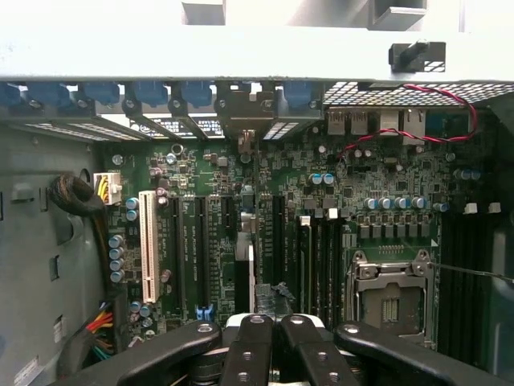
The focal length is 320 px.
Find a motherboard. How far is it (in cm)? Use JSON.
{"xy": [302, 224], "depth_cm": 24.0}
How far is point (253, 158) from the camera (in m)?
0.25
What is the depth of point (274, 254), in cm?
25.8
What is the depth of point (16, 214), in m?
0.16
